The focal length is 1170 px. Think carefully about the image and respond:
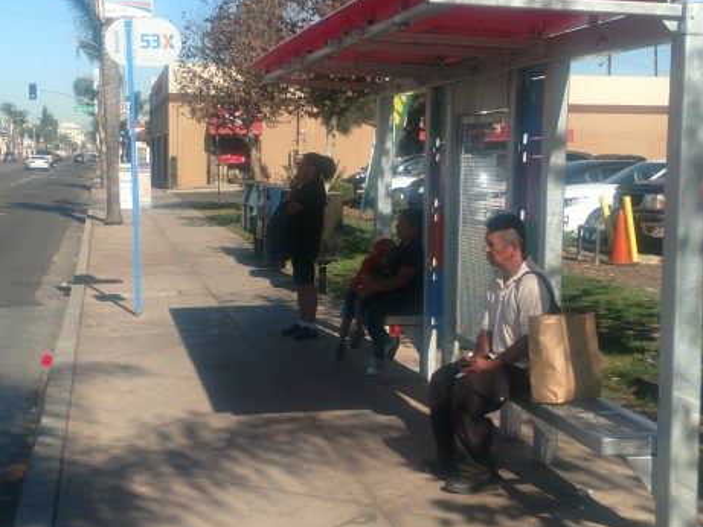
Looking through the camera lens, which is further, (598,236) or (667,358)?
(598,236)

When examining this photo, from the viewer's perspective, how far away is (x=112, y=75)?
2740 centimetres

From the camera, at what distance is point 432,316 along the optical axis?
27.4 ft

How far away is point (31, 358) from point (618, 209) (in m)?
10.2

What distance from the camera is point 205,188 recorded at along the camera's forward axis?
53.5m

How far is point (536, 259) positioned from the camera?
6502mm

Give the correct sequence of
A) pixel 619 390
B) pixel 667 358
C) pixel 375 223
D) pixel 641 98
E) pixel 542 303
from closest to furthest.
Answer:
pixel 667 358, pixel 542 303, pixel 619 390, pixel 375 223, pixel 641 98

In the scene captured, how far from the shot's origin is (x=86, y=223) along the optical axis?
92.7 ft

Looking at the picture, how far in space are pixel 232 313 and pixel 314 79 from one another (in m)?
3.64

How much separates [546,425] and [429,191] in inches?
105

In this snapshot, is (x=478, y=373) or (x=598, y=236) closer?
(x=478, y=373)

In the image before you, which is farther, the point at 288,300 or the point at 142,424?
the point at 288,300

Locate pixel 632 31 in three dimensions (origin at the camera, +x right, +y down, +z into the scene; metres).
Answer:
(1.28, -1.06, 5.28)

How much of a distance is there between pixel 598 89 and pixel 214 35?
2889cm

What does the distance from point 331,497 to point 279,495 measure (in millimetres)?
270

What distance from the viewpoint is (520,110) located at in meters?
6.72

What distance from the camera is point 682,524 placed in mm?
5012

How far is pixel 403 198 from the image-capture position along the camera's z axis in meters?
24.6

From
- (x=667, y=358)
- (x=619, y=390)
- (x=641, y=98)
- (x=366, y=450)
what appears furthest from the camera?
(x=641, y=98)

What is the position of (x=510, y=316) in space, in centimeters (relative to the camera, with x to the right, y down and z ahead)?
(81, 27, 594)

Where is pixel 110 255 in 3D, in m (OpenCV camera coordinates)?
(-4.01, -0.14, 19.49)

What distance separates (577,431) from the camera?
526 centimetres

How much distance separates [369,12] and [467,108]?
6.10 feet
